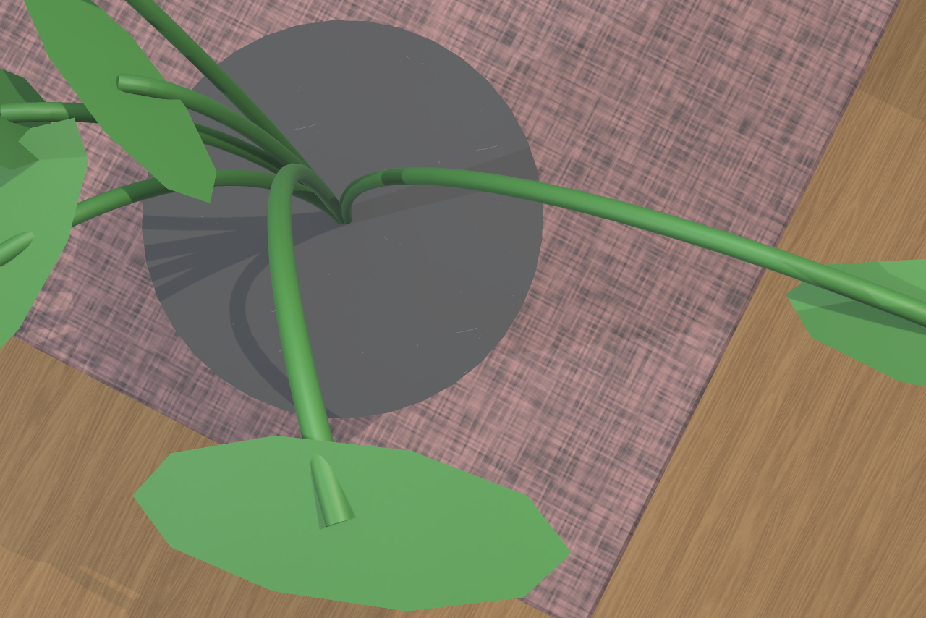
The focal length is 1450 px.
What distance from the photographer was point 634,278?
1.954 ft

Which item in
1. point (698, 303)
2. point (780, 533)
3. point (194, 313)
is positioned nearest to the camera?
point (194, 313)

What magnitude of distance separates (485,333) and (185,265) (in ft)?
0.33

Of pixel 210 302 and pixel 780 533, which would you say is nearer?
pixel 210 302

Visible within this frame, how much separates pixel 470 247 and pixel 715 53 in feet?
0.60

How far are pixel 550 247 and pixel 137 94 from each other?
318 mm

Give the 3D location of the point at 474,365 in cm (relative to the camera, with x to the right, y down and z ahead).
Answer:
(0.4, 1.8, 47.4)

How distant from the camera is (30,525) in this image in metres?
1.19

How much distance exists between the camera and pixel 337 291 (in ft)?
1.56

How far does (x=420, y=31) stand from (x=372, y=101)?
13.3 cm

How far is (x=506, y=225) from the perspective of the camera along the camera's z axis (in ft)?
1.57

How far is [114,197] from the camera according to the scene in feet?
0.98

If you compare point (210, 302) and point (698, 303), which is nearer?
point (210, 302)

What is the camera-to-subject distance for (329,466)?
0.19m

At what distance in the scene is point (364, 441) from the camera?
1.938ft

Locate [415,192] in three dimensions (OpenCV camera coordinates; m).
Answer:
(-0.016, -0.039, 0.478)

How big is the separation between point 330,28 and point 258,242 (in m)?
0.07

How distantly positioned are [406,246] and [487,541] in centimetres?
29.5

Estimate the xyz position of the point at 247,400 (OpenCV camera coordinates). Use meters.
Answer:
(-0.088, 0.037, 0.592)

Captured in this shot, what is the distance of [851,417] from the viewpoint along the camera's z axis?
119.7cm

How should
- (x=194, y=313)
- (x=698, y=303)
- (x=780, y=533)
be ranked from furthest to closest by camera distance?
(x=780, y=533), (x=698, y=303), (x=194, y=313)

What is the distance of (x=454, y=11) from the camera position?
0.60 m
